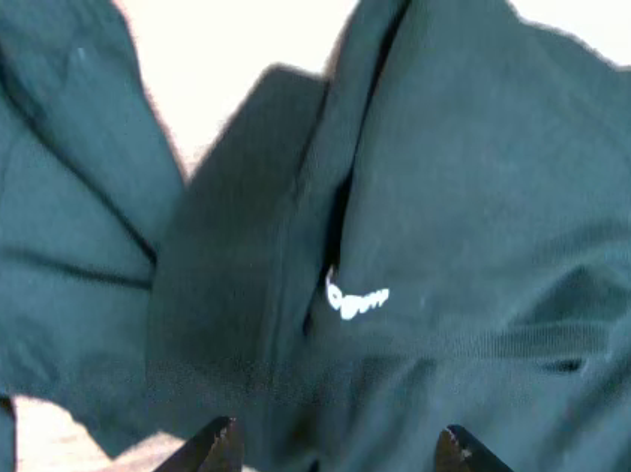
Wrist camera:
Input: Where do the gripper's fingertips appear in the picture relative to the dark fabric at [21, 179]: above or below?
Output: The gripper's fingertips appear below the dark fabric at [21, 179] in the picture.
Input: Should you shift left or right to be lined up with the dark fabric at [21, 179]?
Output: I'd say left.
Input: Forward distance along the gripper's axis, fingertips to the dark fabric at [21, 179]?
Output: The dark fabric at [21, 179] is 5.5 in ahead.
